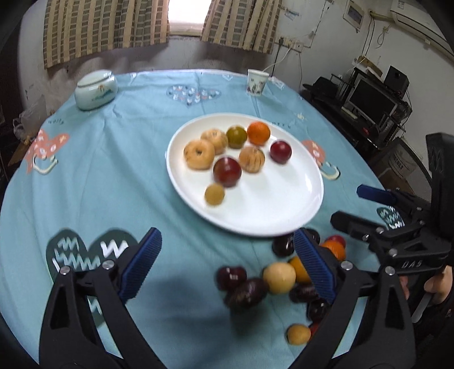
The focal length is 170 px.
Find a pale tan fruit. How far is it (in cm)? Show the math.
Pixel: (199, 155)
Endpoints: (183, 154), (214, 154)
Size in the image = 214 - 183 = 31 px
Real size ~ 4.6 cm
Depth = focal length * real size / size in the image = 170 * 4.6 / 31 = 25.2 cm
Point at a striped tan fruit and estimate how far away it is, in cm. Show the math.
Pixel: (252, 159)
Endpoints: (247, 172), (255, 146)
Size in the image = sqrt((255 - 247)**2 + (172 - 146)**2) = 27 px
Real size ~ 4.2 cm
Depth = focal length * real size / size in the image = 170 * 4.2 / 27 = 26.4 cm
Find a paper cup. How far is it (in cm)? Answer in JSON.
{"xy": [257, 83], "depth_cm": 49.4}
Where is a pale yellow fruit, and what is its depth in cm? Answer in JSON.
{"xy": [279, 277], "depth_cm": 15.5}
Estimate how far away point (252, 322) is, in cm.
14.1
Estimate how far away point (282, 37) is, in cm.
88.2
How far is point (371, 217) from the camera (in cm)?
27.1
